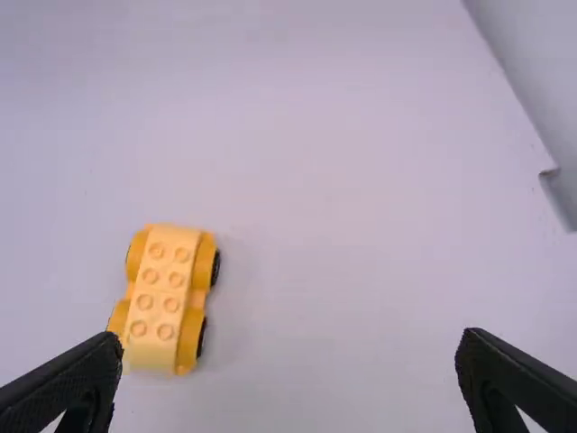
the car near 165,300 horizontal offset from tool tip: 7.7 centimeters to the left
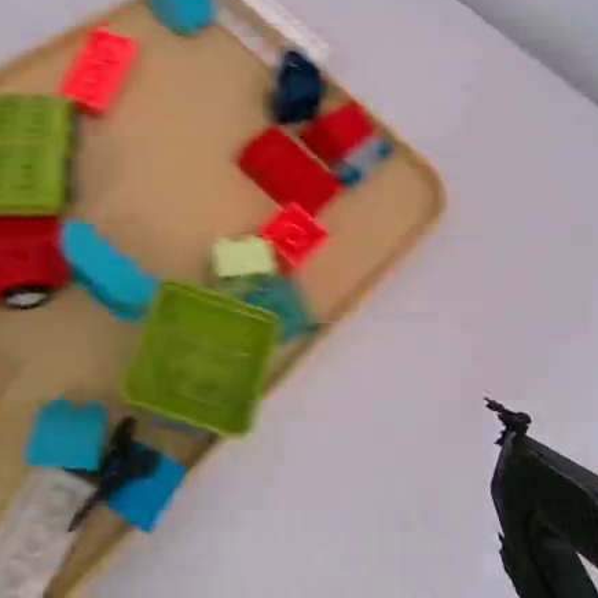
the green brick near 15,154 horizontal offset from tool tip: 11.8 centimeters to the left
